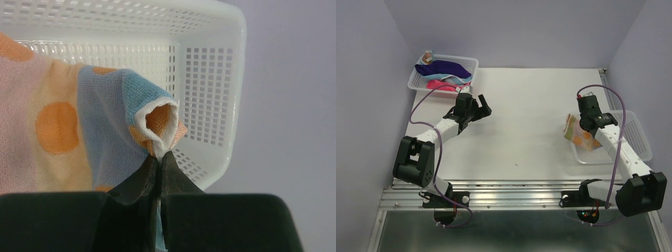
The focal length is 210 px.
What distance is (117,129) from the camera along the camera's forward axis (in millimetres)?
158

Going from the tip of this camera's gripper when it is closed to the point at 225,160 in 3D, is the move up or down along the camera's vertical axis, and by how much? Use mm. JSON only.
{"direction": "down", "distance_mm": 39}

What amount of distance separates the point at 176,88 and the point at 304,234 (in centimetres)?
32.4

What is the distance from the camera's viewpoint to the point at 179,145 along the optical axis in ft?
1.32

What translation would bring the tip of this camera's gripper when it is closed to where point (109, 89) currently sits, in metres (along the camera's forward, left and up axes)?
(0.002, 0.038, 0.047)

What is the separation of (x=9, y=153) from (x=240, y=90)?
303mm

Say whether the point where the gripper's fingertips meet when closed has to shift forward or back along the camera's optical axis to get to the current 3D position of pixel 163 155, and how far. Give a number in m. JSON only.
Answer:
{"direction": "back", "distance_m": 0.020}

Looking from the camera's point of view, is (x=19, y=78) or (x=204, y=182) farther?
(x=204, y=182)

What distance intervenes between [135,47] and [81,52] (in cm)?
7.9

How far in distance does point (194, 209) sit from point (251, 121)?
337 mm

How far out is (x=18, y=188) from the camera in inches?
7.20

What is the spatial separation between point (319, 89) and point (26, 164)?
0.35 metres

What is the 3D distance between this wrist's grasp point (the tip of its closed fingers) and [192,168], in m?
0.22

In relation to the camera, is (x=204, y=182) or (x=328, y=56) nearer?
(x=328, y=56)

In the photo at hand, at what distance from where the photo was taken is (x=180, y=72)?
1.194 ft

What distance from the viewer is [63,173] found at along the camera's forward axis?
0.21 metres

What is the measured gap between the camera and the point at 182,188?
3.17 inches

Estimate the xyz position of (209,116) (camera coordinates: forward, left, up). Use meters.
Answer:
(0.360, -0.070, 0.019)

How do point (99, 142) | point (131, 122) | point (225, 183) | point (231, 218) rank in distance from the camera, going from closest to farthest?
point (231, 218) < point (131, 122) < point (99, 142) < point (225, 183)

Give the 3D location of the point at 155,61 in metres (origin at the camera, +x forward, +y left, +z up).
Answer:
(0.329, 0.022, 0.104)

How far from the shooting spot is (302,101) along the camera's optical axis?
283 millimetres

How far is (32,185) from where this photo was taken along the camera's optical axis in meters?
0.19

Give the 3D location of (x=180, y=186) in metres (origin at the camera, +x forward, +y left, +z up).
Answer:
(0.082, -0.004, -0.024)

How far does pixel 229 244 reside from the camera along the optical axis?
0.03m

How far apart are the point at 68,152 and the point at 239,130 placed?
27.2 centimetres

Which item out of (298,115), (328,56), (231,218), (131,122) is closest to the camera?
(231,218)

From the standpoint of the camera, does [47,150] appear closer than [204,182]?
Yes
